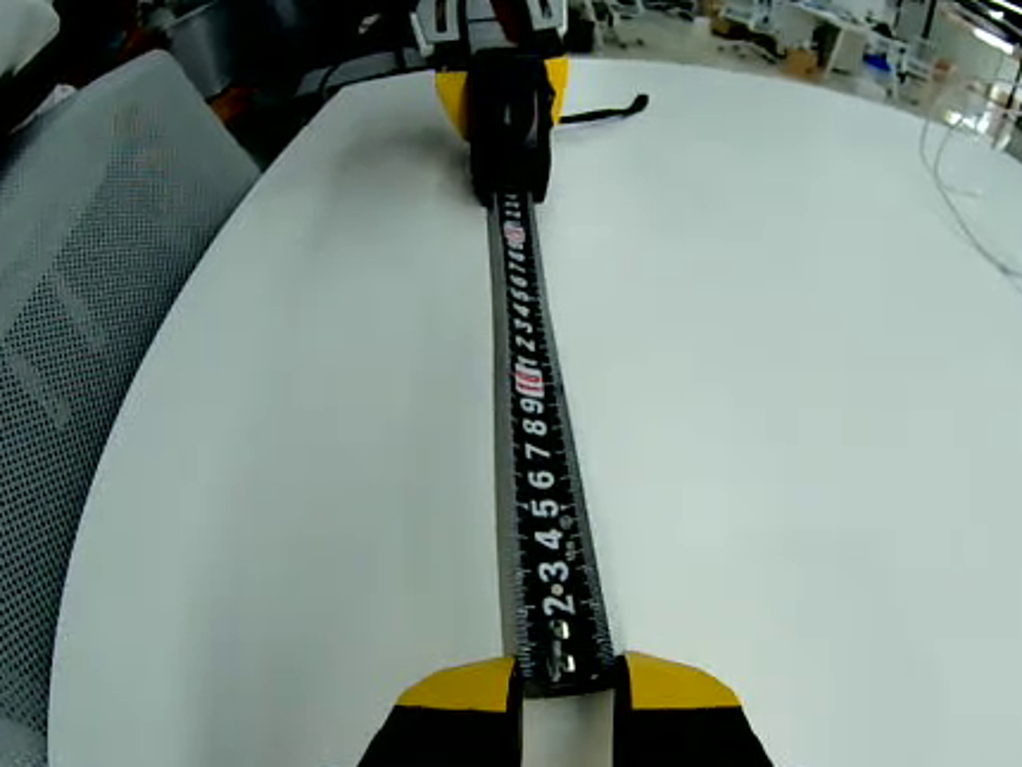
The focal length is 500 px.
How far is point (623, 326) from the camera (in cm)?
20.9
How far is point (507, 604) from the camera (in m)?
0.137
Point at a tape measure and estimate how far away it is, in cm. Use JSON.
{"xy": [566, 651], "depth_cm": 11.7}
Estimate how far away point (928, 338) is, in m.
0.217
